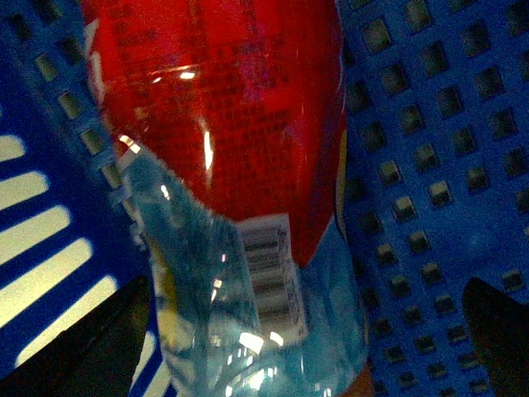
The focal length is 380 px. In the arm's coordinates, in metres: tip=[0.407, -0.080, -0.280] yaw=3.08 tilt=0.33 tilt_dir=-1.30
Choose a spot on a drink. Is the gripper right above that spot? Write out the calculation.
Drink: pixel (225, 114)
Going straight down, the gripper lands at: (301, 291)
Gap right in the image ≈ -0.015 m
Gap up in the image ≈ 0.044 m
Image right, in the arm's axes = (cos(yaw), sin(yaw)) = (cos(3.08), sin(3.08)) = (-0.998, 0.062)
Image up, in the arm's axes = (-sin(yaw), cos(yaw)) = (-0.062, -0.998)
Move = gap right × image right + gap up × image up = -0.015 × (-0.998, 0.062) + 0.044 × (-0.062, -0.998) = (0.012, -0.045) m
Target = tip + move = (0.407, -0.080) + (0.012, -0.045) = (0.419, -0.125) m
Distance to move = √(0.012² + (-0.045)²) = 0.047 m
Lined up (within 0.02 m)? 0.047 ≥ 0.02, so no
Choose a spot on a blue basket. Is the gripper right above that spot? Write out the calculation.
Blue basket: pixel (444, 114)
Going straight down, the gripper lands at: (301, 291)
Gap right in the image ≈ 0.043 m
Gap up in the image ≈ 0.047 m
Image right, in the arm's axes = (cos(yaw), sin(yaw)) = (cos(3.08), sin(3.08)) = (-0.998, 0.062)
Image up, in the arm's axes = (-sin(yaw), cos(yaw)) = (-0.062, -0.998)
Move = gap right × image right + gap up × image up = 0.043 × (-0.998, 0.062) + 0.047 × (-0.062, -0.998) = (-0.046, -0.044) m
Target = tip + move = (0.407, -0.080) + (-0.046, -0.044) = (0.361, -0.124) m
Distance to move = √((-0.046)² + (-0.044)²) = 0.064 m
Lined up (within 0.02 m)? 0.064 ≥ 0.02, so no
